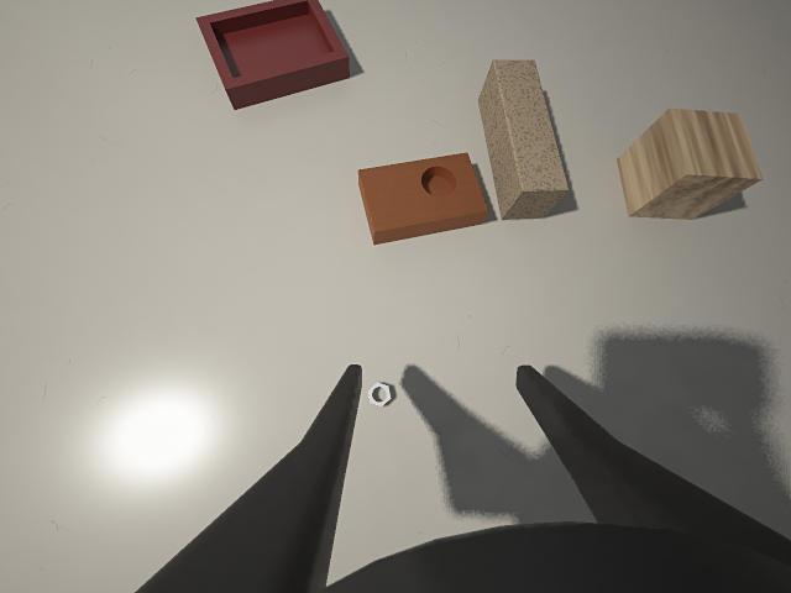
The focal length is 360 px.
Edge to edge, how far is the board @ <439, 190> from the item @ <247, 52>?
Approximately 7.4 centimeters.
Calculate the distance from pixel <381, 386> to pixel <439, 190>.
Approximately 11.0 centimeters.
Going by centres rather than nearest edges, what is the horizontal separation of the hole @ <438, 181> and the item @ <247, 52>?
Approximately 13.4 centimeters.
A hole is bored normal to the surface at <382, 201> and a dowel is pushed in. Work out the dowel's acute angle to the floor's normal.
Approximately 0 degrees.
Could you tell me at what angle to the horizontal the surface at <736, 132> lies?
Approximately 0 degrees.
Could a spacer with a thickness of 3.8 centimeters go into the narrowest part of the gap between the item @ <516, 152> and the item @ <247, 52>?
Yes.
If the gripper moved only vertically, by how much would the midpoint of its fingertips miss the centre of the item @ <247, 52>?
Approximately 21.6 centimeters.
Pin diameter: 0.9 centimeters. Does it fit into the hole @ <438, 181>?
Yes.
